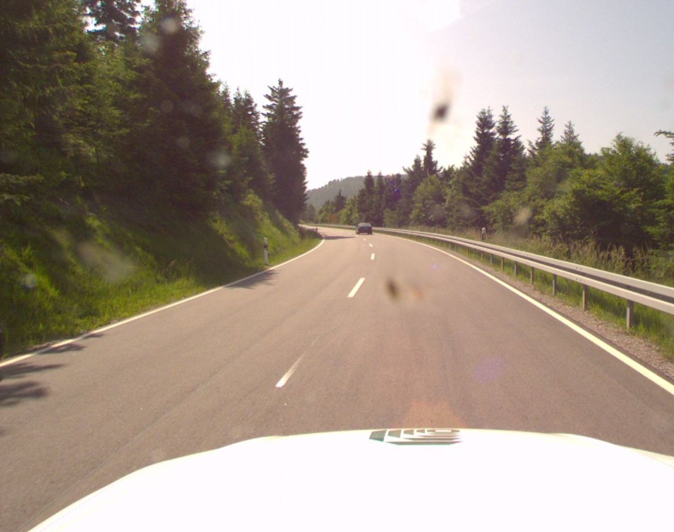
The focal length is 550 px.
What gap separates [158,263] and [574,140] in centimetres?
3435

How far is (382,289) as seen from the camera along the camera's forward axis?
12.8 metres

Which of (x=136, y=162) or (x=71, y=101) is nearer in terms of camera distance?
(x=71, y=101)

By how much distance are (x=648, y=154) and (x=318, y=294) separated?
22.9 meters

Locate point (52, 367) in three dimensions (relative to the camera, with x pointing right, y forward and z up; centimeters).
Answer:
(-318, 693, -112)

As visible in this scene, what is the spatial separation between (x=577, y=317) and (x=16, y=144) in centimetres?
1227

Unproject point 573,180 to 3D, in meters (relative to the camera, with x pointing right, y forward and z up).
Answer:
(13.95, 30.80, 4.97)

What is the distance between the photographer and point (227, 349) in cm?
719

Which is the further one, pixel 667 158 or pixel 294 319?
pixel 667 158

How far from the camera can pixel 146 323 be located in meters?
9.67

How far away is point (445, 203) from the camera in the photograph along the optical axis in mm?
66363

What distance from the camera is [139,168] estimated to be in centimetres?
2182

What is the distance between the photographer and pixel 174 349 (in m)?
7.47

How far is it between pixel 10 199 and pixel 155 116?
37.1ft

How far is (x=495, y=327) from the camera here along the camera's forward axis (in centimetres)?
785

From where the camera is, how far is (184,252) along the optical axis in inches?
782

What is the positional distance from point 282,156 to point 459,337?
56693 mm

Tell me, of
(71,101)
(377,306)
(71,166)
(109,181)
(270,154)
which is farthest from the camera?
(270,154)

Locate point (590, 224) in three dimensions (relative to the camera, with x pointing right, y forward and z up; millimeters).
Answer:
(13597, 28075, 2160)

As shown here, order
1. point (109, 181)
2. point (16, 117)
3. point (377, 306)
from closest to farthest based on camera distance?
1. point (377, 306)
2. point (16, 117)
3. point (109, 181)

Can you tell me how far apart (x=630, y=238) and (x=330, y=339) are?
23.9 meters

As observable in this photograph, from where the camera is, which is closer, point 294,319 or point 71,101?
point 294,319

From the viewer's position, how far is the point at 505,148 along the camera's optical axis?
48085 mm
